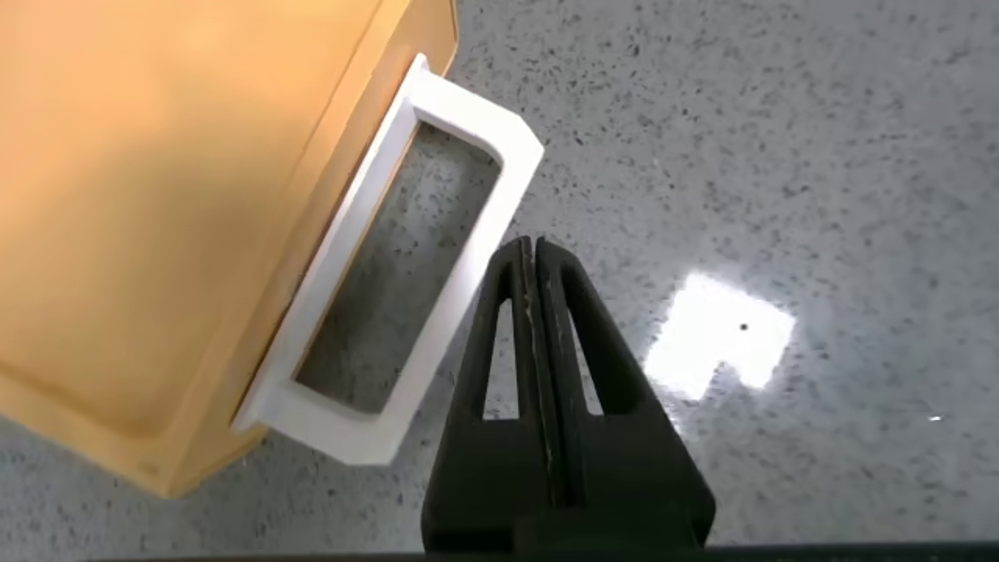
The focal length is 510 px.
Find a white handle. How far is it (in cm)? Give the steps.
Position in the image: (355, 436)
Endpoints: (310, 445), (481, 98)
Size in the image = √((481 − 310)² + (445 − 98)²) = 387 px
True size ≈ 14.3 cm
Depth = focal length × true size / size in the image = 510 × 14.3 / 387 = 18.8 cm
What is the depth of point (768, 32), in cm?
22.8
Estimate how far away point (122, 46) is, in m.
0.158
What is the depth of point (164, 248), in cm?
15.6
